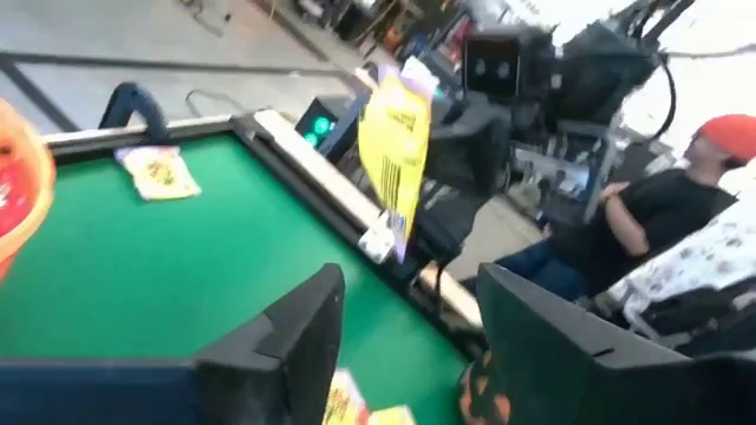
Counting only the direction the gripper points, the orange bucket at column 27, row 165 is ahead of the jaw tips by 137 millimetres.
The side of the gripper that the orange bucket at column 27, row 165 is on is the left.
